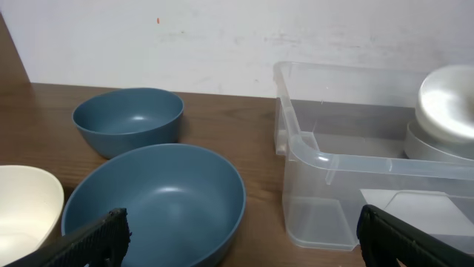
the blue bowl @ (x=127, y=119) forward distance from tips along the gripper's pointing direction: 14.0 in.
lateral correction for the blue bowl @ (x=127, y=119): Left.
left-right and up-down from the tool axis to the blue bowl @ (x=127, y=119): Left 8.4 in, down 4.2 in.
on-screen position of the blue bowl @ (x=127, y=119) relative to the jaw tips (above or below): Above.
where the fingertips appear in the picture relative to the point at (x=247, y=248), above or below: Above.
